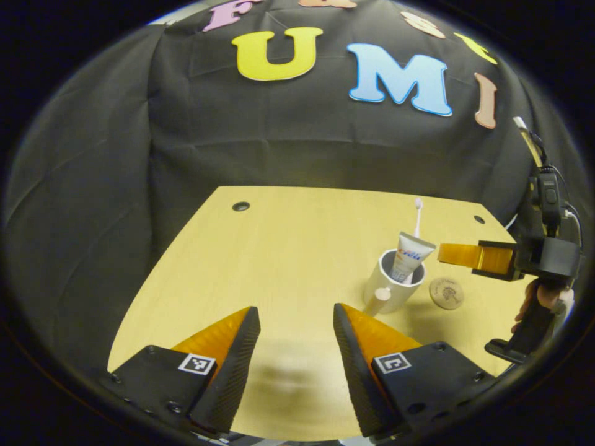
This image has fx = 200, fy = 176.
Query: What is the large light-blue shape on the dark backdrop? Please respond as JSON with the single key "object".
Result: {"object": "letter M"}
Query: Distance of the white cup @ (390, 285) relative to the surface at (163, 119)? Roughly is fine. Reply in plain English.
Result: The Euclidean distance from the surface at (163, 119) to the white cup @ (390, 285) measures 99 centimeters.
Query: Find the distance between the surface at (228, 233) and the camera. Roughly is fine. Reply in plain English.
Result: The surface at (228, 233) sits 54 centimeters from the camera.
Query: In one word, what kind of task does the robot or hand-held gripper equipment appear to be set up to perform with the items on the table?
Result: Manipulation
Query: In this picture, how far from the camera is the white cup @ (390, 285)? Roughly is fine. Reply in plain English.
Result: The z-distance from the camera to the white cup @ (390, 285) is 27 centimeters.
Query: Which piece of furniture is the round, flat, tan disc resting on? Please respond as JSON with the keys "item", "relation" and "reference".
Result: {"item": "round tan disc", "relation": "on", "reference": "table"}
